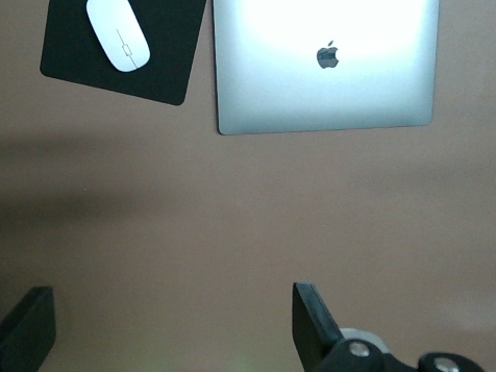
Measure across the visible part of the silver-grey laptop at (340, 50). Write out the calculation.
Physical span ≈ 30.3 cm
Edges: (216, 56), (436, 46)
Span in pixels = sqrt((436 - 216)^2 + (56 - 46)^2) = 220 px
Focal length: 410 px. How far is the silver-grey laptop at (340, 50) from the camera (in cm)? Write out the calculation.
Depth = focal length * physical span / span in pixels = 410 * 30.3 / 220 = 56.5 cm
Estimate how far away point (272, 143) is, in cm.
58.3
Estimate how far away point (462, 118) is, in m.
0.576
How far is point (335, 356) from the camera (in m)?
0.102
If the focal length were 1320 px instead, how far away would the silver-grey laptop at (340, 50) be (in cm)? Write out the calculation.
Depth = focal length * physical span / span in pixels = 1320 * 30.3 / 220 = 181.8 cm
